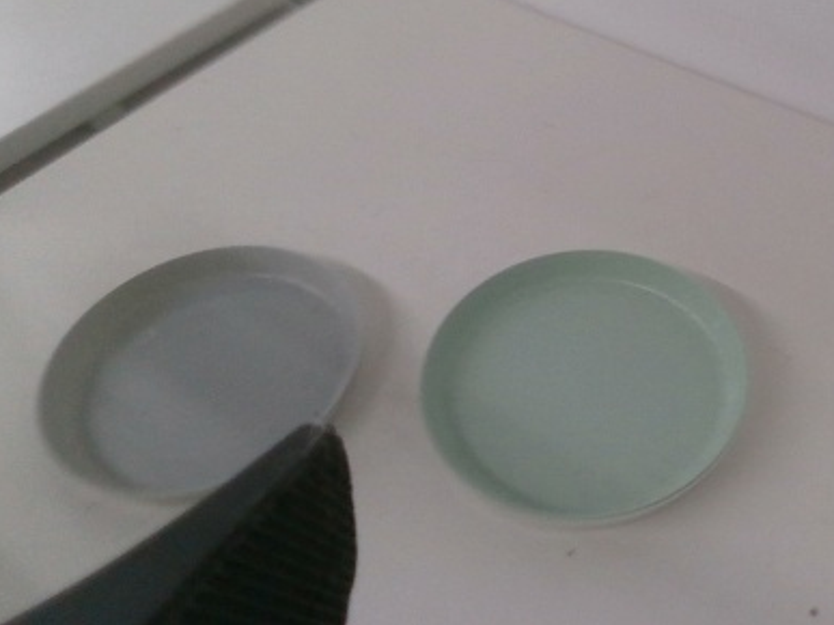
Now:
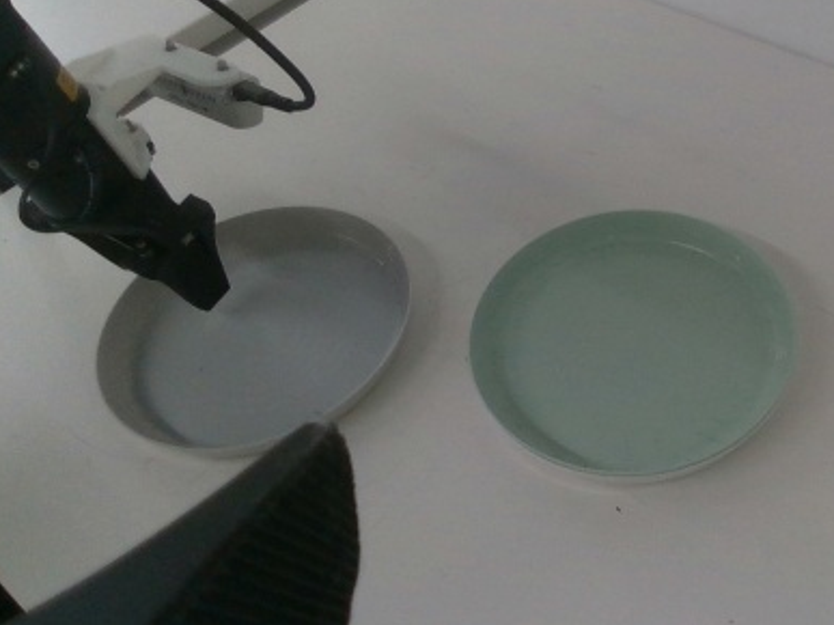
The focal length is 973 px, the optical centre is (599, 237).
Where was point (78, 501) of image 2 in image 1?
[16, 551]
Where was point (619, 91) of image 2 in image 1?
[572, 129]
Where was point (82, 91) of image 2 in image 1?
moved
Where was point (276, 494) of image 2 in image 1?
on the gripper
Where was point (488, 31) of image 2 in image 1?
[441, 67]
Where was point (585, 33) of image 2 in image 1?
[538, 70]
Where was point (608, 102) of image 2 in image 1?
[561, 140]
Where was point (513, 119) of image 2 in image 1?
[466, 157]
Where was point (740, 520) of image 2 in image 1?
[692, 562]
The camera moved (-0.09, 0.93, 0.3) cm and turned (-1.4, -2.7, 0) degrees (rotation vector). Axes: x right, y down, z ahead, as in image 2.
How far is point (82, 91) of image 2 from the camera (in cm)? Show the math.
In image 1: it moved, so can't triangulate
Depth by eye ≈ 49.0 cm
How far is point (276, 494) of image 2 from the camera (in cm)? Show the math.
In image 1: it moves with the camera, so can't triangulate
Depth by eye ≈ 9.6 cm
